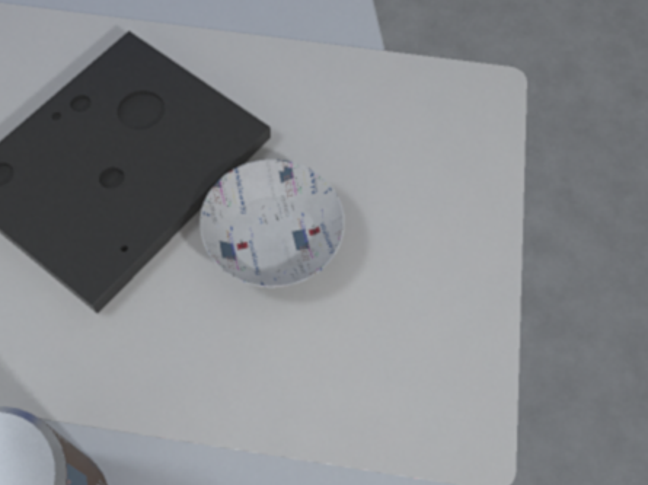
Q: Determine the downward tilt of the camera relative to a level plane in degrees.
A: around 64°
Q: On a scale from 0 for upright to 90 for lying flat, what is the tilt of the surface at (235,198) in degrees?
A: around 46°
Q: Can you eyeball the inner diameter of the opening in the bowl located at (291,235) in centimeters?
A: around 9.5 cm
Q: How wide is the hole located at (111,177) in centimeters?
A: around 1.8 cm
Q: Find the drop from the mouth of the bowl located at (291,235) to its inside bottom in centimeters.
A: around 1.8 cm
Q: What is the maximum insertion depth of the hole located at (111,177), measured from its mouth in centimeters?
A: around 0.7 cm
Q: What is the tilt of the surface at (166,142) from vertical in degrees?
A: around 90°
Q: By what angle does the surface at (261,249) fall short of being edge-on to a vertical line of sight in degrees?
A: around 90°
